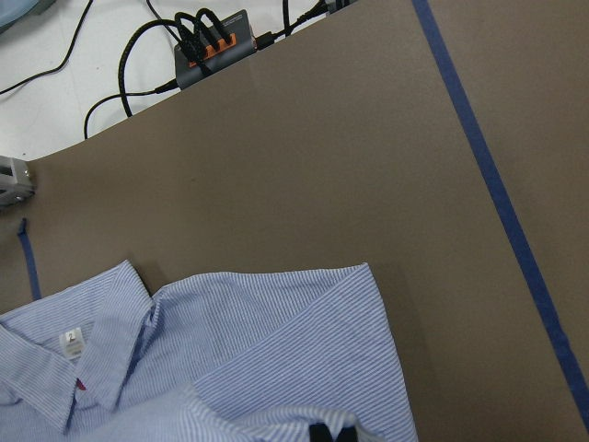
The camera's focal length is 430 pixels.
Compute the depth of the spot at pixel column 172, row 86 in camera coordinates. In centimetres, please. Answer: The z-distance from the camera to the spot at pixel column 172, row 86 is 47.4 centimetres.
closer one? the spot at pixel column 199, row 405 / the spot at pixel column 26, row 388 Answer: Of the spot at pixel column 199, row 405 and the spot at pixel column 26, row 388, the lower depth value goes to the spot at pixel column 199, row 405.
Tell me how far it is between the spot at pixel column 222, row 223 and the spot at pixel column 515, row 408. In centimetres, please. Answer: The spot at pixel column 515, row 408 lies at a distance from the spot at pixel column 222, row 223 of about 24.4 centimetres.
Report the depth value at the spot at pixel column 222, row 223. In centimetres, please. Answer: The camera sees the spot at pixel column 222, row 223 at a depth of 34.7 centimetres.
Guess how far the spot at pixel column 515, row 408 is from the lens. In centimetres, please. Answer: The range from the camera to the spot at pixel column 515, row 408 is 27.0 centimetres.
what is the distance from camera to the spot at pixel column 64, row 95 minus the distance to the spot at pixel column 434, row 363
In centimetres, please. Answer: The spot at pixel column 64, row 95 is farther from the camera than the spot at pixel column 434, row 363 by 26.2 centimetres.
